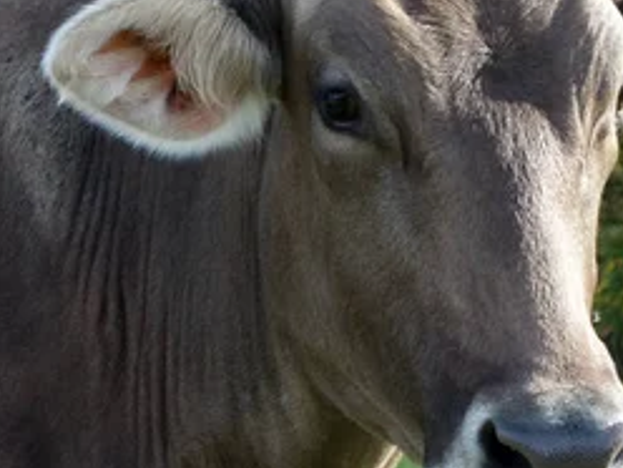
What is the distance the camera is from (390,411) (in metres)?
4.16

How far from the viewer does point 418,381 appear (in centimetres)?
401

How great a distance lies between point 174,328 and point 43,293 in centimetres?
28

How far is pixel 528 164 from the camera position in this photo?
13.0 feet

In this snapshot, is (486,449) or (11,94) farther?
(11,94)

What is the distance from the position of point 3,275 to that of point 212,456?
53cm

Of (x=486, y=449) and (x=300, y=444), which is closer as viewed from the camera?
(x=486, y=449)

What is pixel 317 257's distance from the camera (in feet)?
14.1

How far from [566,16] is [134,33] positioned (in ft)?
2.59

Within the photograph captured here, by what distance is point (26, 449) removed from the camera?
4363mm

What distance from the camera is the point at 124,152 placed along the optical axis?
4718 mm

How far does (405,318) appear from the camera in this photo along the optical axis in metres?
4.04

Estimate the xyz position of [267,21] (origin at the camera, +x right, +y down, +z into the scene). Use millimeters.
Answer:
(-82, -397, 4379)

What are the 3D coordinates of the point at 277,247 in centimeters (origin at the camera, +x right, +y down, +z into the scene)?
(-6, 3, 445)

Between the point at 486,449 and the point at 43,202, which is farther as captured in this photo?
the point at 43,202

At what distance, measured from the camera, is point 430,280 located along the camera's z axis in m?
3.98

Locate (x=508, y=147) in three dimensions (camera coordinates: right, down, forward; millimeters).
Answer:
(333, -146, 3959)

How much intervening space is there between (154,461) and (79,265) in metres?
0.42

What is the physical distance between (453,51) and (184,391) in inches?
37.5

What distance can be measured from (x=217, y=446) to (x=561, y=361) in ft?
3.31

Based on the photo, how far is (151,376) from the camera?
15.0 feet
